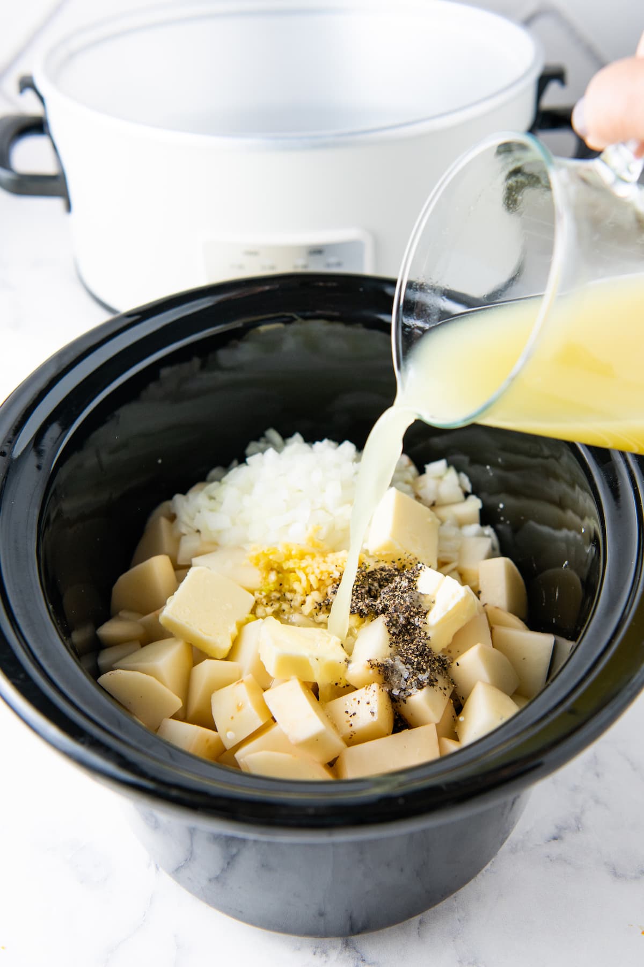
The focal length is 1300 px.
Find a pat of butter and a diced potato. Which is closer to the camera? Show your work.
Pat of butter: at (206, 611), depth ≈ 47.1 cm
Diced potato: at (388, 753), depth ≈ 41.9 cm
Compare the depths: 41.9 < 47.1
Closer: diced potato
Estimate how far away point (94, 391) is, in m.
0.46
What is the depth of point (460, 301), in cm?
46.0
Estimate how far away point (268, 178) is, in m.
0.51
